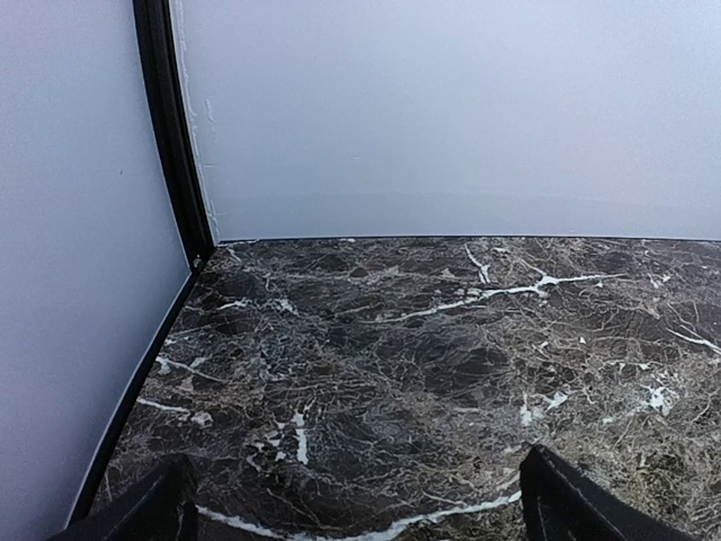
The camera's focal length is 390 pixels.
Of point column 55, row 156 and point column 633, row 289, which lies nearer to the camera?
It's point column 55, row 156.
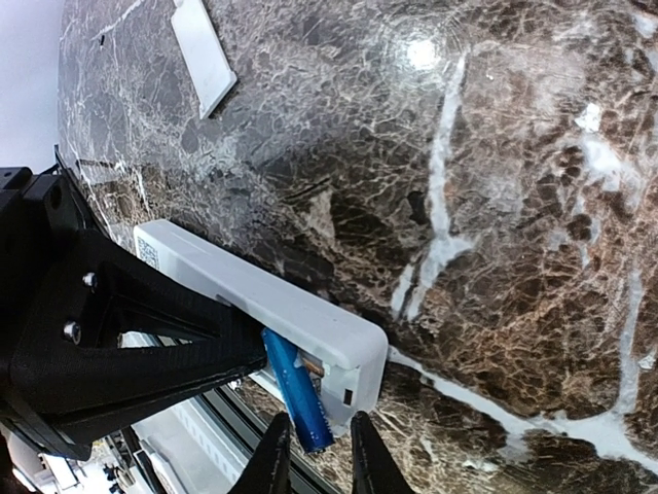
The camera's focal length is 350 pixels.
Of point column 152, row 157 and point column 115, row 263, which lies nearer to the camera?
It's point column 115, row 263.
